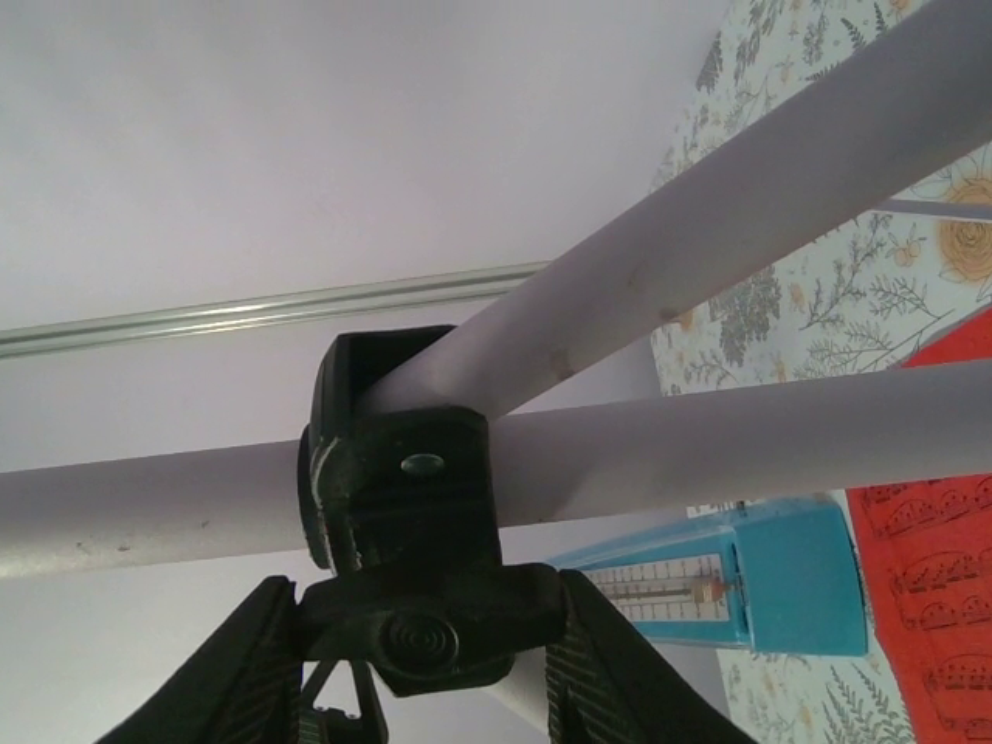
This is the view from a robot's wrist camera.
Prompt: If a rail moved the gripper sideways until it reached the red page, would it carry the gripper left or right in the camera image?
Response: Right

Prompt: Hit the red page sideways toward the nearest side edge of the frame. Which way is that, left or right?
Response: Right

